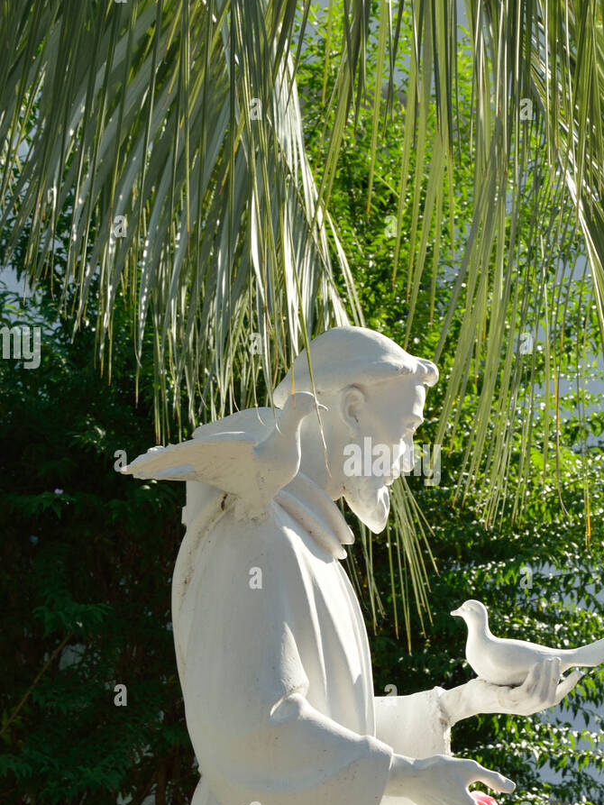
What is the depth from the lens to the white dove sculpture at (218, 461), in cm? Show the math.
Opposite edges: (123, 473), (315, 397)
Physical size across the line of sight ≈ 27.0 cm
Apparent size = sqrt((315 - 123)^2 + (473 - 397)^2) = 206 px
Focal length ≈ 3900 px
Distance from the camera = focal length * physical size / apparent size = 3900 * 27.0 / 206 = 511.2 cm
